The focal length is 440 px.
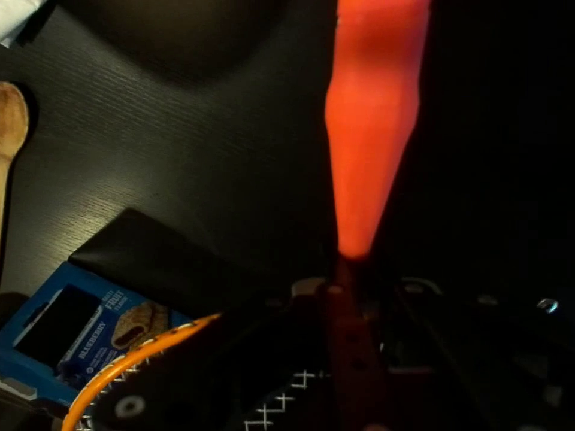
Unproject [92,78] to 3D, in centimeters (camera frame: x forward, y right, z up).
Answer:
(45.0, -20.2, 14.3)

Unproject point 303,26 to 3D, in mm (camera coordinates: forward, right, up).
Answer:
(415, 15, 179)

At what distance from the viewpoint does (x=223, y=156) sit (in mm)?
476

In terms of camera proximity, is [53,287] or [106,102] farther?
[53,287]

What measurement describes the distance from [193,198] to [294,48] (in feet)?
0.647

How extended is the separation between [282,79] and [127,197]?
0.225 metres

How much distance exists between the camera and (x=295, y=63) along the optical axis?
0.430 m

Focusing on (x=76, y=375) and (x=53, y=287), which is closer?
(x=76, y=375)

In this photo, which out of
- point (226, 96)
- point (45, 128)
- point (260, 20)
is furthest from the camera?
point (45, 128)

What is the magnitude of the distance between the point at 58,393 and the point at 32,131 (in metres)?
0.280

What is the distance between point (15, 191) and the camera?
51.3cm

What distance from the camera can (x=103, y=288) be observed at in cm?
53.7

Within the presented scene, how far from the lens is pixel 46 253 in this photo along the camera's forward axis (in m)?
0.549

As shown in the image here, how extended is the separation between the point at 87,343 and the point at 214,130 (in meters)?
0.274

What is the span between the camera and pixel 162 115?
18.17 inches

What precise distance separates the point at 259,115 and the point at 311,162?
0.075 meters

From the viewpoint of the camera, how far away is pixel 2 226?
20.74 inches

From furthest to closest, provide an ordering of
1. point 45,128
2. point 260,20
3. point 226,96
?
1. point 45,128
2. point 226,96
3. point 260,20

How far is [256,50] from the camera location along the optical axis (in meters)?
0.427

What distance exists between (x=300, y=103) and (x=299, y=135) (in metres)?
0.033

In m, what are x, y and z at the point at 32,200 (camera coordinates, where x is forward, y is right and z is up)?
(0.516, -0.305, 0.018)

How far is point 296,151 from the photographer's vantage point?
1.536 ft

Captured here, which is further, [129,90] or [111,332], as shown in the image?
[111,332]
